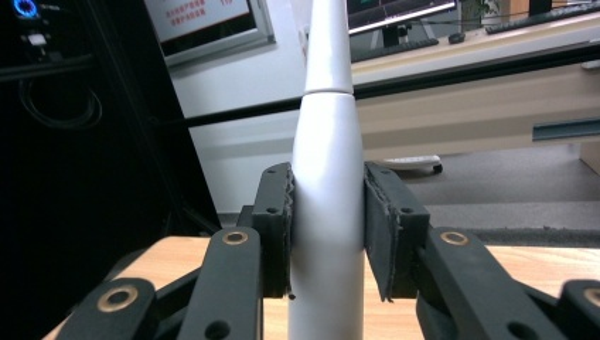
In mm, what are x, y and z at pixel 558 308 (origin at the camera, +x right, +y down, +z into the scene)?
(49, 26, 58)

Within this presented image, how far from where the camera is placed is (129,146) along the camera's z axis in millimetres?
1416

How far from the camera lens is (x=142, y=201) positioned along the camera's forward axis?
1472 millimetres

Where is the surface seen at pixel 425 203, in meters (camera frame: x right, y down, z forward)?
(0.606, 0.162, 1.478)

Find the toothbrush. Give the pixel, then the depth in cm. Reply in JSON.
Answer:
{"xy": [326, 184], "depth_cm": 9.3}

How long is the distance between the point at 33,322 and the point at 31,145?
2.061 ft

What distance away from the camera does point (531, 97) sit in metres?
1.06

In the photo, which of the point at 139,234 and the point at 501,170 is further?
the point at 501,170

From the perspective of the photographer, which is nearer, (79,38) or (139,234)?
(79,38)

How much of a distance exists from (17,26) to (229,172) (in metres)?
0.99

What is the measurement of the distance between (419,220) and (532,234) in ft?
4.54

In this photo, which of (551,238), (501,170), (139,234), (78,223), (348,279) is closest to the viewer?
(348,279)

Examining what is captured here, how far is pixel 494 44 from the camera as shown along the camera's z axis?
39.94 inches

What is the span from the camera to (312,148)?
9.6cm

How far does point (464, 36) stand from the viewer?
116.5 centimetres

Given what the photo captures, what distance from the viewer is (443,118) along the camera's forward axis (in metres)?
1.18

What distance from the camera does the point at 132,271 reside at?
514 millimetres

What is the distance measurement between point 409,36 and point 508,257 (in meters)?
1.59
